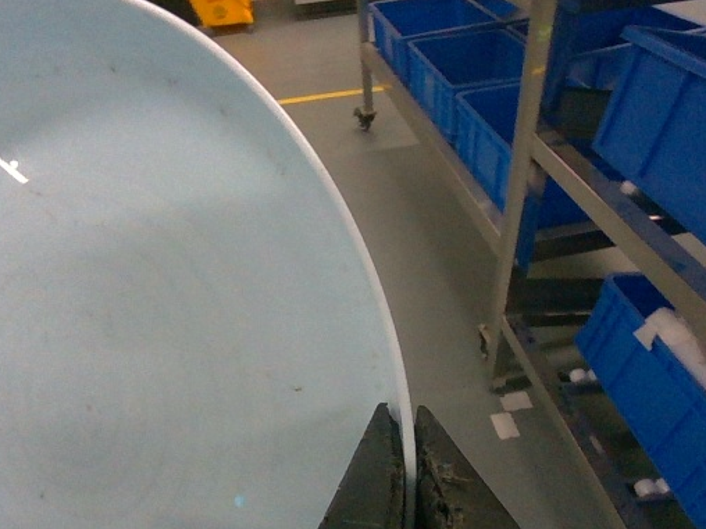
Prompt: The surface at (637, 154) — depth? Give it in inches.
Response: 30.2 inches

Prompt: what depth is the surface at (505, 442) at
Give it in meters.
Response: 1.237 meters

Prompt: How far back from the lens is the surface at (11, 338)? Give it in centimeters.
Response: 13.7 centimeters

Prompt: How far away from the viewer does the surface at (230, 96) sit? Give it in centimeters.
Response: 9.9 centimeters

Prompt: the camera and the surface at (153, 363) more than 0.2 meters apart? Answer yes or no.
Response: no

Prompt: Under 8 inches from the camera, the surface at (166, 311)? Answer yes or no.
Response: yes

